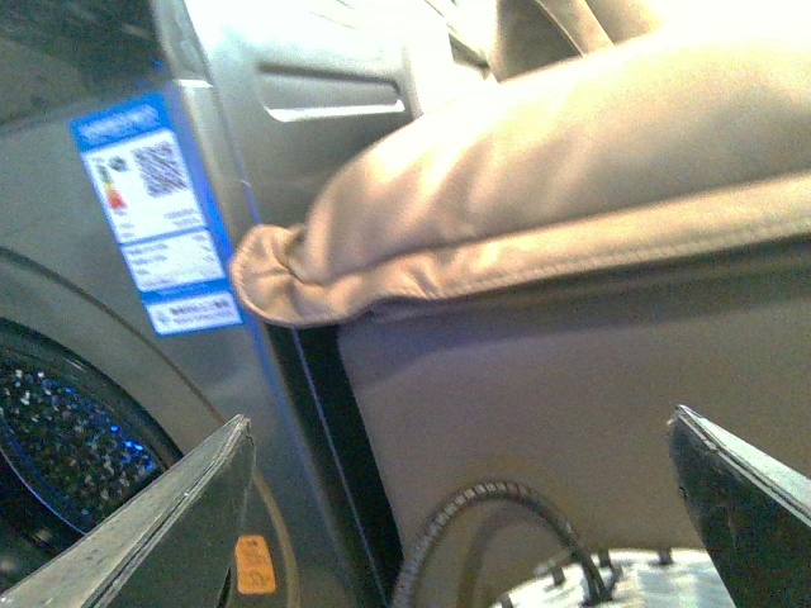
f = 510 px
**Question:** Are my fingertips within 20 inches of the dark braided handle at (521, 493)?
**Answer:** Yep.

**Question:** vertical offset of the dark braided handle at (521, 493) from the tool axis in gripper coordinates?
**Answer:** Down: 6.4 inches.

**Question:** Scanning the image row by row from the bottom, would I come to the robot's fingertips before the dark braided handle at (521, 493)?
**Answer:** Nope.

